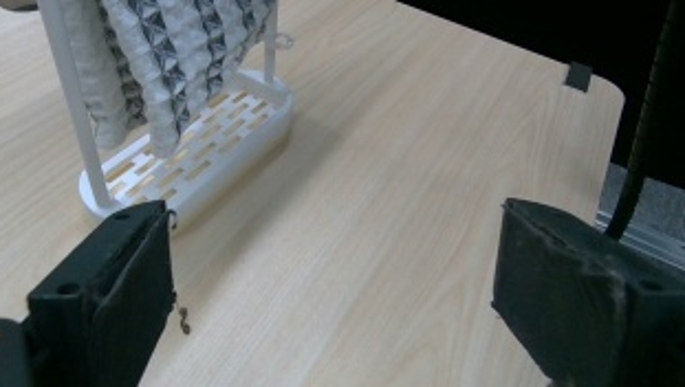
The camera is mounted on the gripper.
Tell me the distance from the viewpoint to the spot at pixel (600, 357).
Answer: Roughly 7.2 cm.
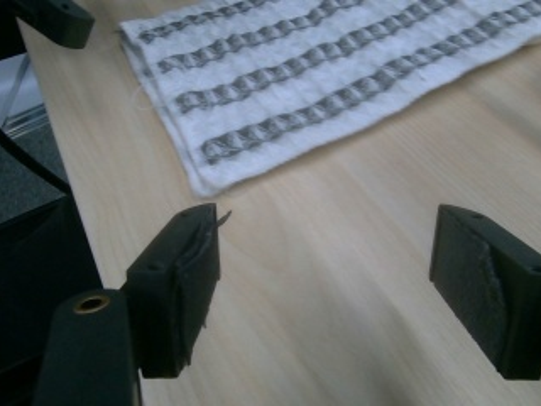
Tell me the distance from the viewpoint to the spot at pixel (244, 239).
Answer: Roughly 14.7 cm.
